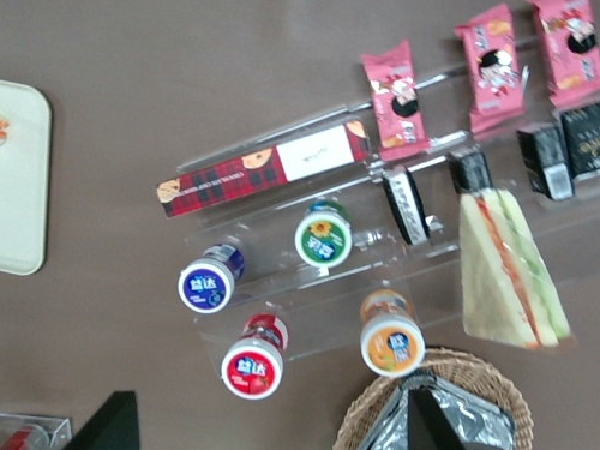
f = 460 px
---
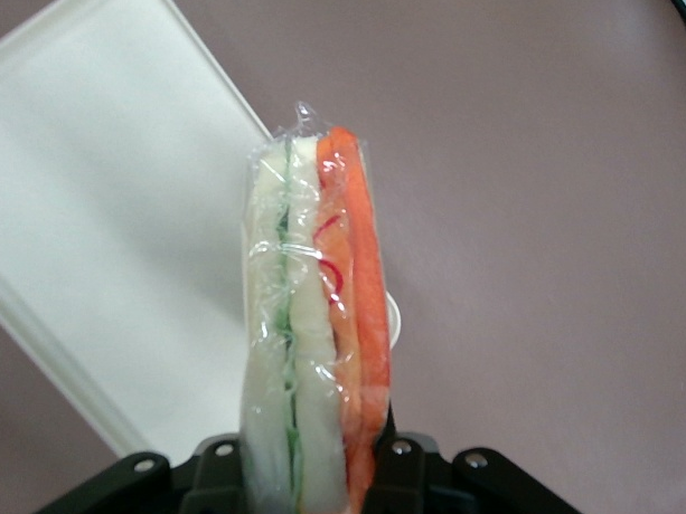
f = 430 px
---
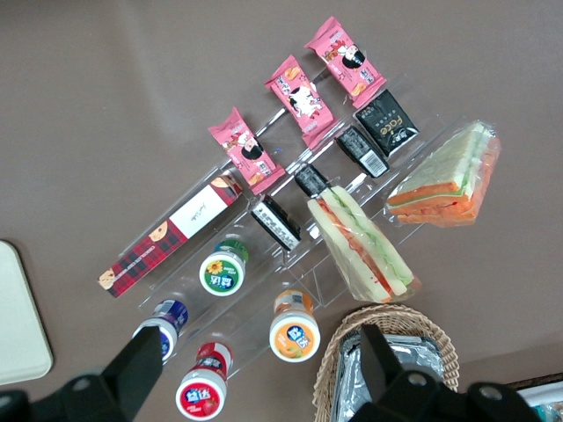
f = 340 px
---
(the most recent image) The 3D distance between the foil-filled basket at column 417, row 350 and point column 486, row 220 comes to 25 centimeters.
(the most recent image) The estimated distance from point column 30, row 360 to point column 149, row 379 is 68 centimeters.
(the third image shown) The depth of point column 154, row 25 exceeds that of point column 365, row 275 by 19 centimeters.
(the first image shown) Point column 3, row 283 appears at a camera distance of 69 centimeters.
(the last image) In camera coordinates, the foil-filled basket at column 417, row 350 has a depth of 53 centimeters.
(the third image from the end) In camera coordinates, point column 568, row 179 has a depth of 44 centimeters.
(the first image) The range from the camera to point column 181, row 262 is 65 centimeters.
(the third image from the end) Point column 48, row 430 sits 72 centimeters from the camera.
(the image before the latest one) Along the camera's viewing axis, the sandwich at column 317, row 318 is 12 centimeters out.
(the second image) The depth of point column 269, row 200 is 13 centimeters.
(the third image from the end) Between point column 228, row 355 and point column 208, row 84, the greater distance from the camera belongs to point column 208, row 84.
